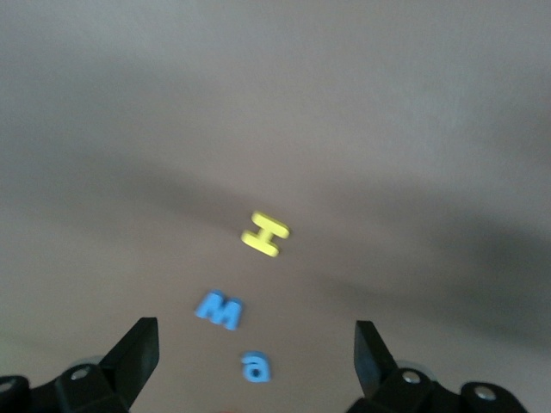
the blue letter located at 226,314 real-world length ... 1.5 inches
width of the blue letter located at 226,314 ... 1.0 inches
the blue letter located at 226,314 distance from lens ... 12.5 inches
